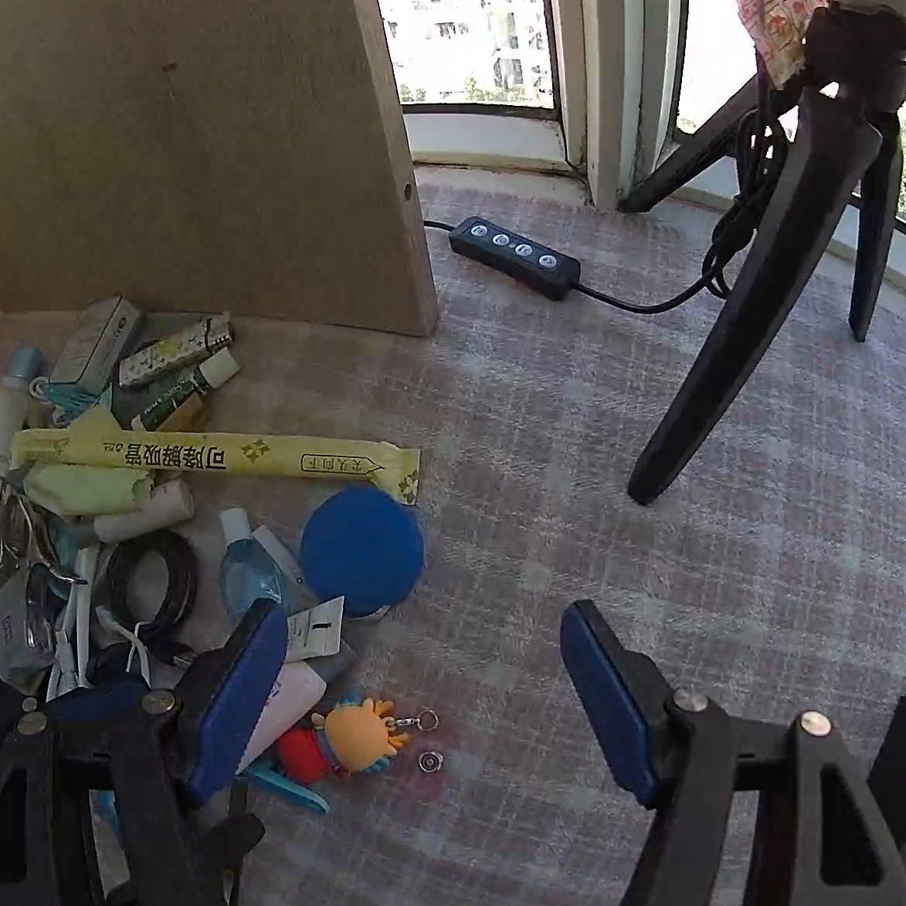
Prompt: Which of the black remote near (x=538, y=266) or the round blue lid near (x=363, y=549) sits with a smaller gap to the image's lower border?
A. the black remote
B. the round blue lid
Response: B.

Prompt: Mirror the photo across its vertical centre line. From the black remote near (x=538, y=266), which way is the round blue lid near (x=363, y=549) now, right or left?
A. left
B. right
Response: B.

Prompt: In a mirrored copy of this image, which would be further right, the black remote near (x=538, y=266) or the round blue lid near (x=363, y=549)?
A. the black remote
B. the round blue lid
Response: B.

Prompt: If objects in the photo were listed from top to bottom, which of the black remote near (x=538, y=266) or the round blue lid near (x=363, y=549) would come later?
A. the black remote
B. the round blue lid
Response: B.

